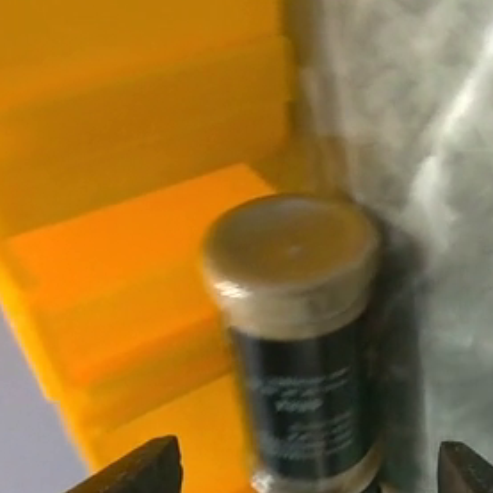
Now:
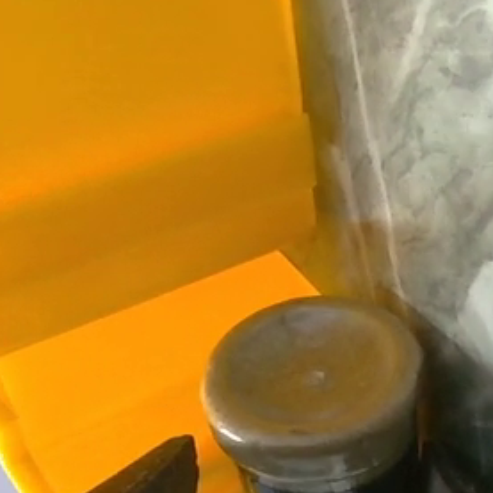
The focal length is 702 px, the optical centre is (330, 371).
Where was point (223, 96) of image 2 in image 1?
[217, 18]
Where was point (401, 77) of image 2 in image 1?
[363, 7]
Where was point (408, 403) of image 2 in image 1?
[362, 275]
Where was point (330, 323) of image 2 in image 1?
[299, 215]
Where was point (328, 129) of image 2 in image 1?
[301, 53]
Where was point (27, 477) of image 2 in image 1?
[41, 339]
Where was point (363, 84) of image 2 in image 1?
[333, 12]
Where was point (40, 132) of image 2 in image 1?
[71, 35]
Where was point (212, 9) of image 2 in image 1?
out of view
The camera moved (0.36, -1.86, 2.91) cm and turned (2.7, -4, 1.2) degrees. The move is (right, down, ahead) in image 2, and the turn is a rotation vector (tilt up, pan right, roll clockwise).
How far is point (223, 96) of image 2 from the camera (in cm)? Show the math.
Match in image 1: (217, 18)
Lens distortion: small
Corrected for the turn = (217, 18) rotated by (-2.7, 4, -1.2) degrees = (262, 63)
Parallax in x = 262 - 223 = 39 px
Pixels from centre = 262 - 330 = -68 px
Depth = (focal length * move right - pixels from centre * move ahead) / parallax = (702 * 0.36 - (-68) * 2.91) / 39 = (252.72 - (-197.88)) / 39 = 450.6 / 39 = 11.6 cm
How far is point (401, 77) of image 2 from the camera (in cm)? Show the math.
Match in image 1: (363, 7)
Lens distortion: small
Corrected for the turn = (363, 7) rotated by (-2.7, 4, -1.2) degrees = (404, 45)
Parallax in y = 45 - 77 = -32 px
Pixels from centre = 45 - 371 = -326 px
Depth = (focal length * move down - pixels from centre * move ahead) / parallax = (702 * (-1.86) - (-326) * 2.91) / (-32) = (-1305.72 - (-948.66)) / (-32) = -357.06 / (-32) = 11.2 cm
